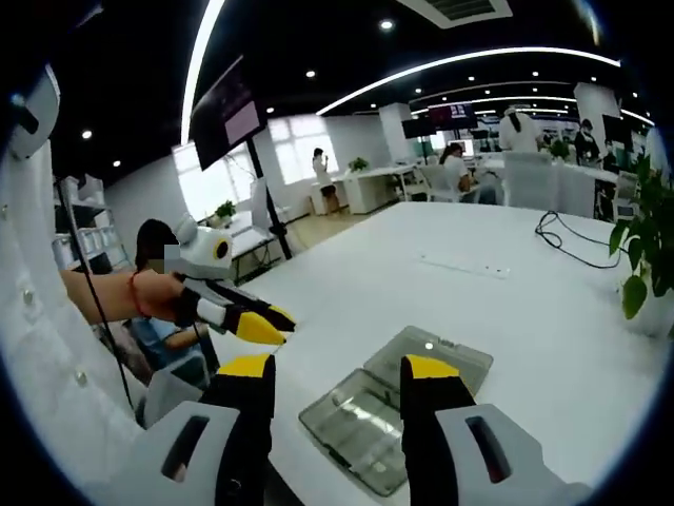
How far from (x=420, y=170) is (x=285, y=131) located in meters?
4.03

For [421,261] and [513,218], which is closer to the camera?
[421,261]

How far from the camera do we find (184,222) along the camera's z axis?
0.22 metres

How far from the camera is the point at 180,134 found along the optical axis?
11.251 feet

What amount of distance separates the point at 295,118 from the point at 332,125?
3.474 ft

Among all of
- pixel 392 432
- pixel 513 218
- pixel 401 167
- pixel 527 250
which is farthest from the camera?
pixel 401 167

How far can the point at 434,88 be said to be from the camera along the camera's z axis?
3967 millimetres

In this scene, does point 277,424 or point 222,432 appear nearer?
point 222,432

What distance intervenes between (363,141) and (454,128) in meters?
4.29

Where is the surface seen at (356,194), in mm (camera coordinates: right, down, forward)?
(354, -1179, 4024)

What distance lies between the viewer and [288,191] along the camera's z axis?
4989 mm

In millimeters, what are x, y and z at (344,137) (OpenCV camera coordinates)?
(206, -3314, 5514)

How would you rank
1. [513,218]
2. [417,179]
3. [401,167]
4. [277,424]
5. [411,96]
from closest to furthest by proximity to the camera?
1. [277,424]
2. [513,218]
3. [401,167]
4. [417,179]
5. [411,96]

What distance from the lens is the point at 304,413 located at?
23.7 centimetres

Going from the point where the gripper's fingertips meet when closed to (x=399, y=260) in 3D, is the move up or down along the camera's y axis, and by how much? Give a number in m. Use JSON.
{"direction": "up", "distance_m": 0.053}

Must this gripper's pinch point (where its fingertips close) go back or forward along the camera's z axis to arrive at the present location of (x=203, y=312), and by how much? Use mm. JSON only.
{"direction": "forward", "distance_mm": 70}

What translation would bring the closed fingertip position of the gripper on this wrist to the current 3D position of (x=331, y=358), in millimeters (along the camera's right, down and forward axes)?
(-15, 122, 251)

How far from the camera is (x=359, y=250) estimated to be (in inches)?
31.02

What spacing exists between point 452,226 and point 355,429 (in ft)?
2.50

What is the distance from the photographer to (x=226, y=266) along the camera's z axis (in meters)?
0.27

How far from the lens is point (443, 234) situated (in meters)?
0.72

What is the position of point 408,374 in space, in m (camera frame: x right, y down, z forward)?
(0.031, 0.051, 0.085)

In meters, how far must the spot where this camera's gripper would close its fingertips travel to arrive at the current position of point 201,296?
0.17

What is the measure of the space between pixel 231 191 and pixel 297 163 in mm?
1714

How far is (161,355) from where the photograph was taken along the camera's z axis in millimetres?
700

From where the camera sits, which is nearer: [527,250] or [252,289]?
[527,250]

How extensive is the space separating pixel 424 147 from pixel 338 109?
3.33 metres
